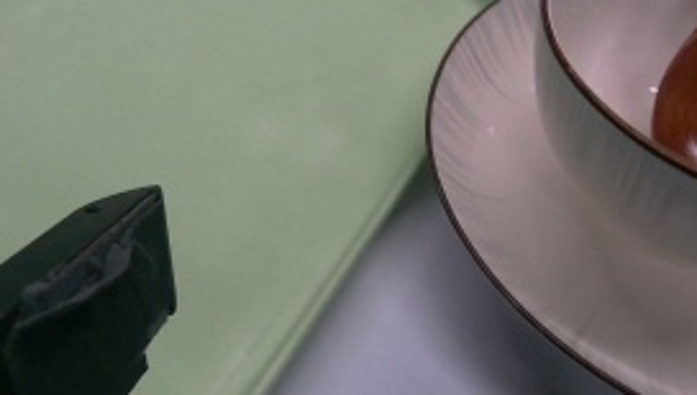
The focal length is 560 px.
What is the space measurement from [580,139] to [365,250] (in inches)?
3.16

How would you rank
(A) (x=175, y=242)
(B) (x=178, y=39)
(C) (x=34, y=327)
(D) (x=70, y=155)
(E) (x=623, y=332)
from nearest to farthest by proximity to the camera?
(C) (x=34, y=327)
(E) (x=623, y=332)
(A) (x=175, y=242)
(D) (x=70, y=155)
(B) (x=178, y=39)

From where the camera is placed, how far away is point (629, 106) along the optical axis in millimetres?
171

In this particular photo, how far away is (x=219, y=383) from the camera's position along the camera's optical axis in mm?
160

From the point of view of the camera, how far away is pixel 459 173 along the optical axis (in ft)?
0.564

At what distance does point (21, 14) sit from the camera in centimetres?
26.6

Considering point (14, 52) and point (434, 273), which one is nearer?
point (434, 273)

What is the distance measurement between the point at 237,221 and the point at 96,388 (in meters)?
0.119

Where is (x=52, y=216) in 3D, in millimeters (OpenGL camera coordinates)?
(-100, -6, -199)

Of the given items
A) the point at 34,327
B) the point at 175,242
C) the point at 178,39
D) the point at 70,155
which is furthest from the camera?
the point at 178,39

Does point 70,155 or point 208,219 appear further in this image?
point 70,155

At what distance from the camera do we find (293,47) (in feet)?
0.777

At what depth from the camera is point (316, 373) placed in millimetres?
161

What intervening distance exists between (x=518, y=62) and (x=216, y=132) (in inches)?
4.57

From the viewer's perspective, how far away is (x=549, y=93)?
0.436 ft

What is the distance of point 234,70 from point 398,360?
0.136 meters

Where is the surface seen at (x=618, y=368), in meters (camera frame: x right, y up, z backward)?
(0.064, -0.040, -0.128)

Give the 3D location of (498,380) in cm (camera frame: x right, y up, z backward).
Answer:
(4.2, -5.1, -15.4)

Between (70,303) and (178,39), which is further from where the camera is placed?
(178,39)

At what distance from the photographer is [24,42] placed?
254mm

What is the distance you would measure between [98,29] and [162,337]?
155 mm

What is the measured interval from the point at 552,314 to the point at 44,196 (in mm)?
174

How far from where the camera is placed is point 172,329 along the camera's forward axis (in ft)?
0.560
